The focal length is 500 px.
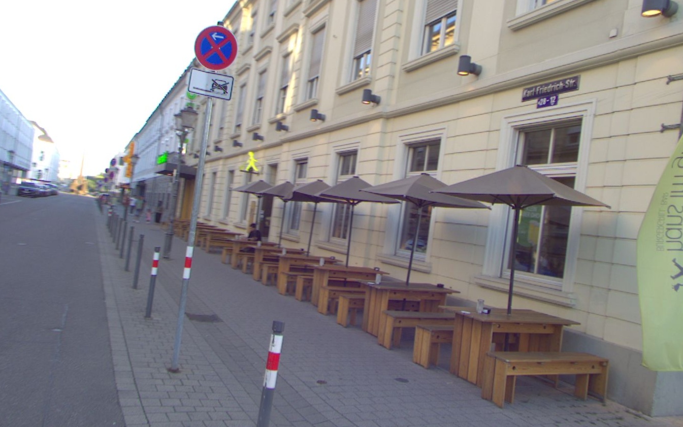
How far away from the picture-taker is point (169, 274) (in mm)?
11619

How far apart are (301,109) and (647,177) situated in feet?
35.7

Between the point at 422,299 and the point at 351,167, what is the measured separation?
17.6 feet

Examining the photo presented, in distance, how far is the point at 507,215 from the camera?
7878 millimetres

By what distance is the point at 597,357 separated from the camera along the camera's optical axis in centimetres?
612

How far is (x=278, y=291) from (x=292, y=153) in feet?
19.1

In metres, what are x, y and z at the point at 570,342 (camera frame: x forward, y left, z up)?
(6.44, -2.83, -1.55)

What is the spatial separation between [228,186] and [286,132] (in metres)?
7.92

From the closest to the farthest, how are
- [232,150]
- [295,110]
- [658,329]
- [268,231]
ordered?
[658,329] < [295,110] < [268,231] < [232,150]

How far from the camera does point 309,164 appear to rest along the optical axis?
1437cm

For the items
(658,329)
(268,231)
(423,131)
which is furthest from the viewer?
(268,231)

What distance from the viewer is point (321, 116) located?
537 inches

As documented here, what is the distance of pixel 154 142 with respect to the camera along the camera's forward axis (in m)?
55.0

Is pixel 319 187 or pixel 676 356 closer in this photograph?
pixel 676 356

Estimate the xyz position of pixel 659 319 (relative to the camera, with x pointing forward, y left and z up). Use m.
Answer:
(4.57, -2.76, -0.89)

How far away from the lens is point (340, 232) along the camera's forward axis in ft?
43.3

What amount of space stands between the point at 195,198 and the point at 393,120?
2085 centimetres

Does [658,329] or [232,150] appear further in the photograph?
[232,150]

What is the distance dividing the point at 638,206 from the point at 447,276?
3.34m

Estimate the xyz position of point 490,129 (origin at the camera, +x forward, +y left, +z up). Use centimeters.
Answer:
(824, -237, 129)

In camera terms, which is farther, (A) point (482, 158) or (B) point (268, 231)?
(B) point (268, 231)

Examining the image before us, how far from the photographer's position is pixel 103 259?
40.1 feet

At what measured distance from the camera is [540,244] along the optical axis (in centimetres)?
735
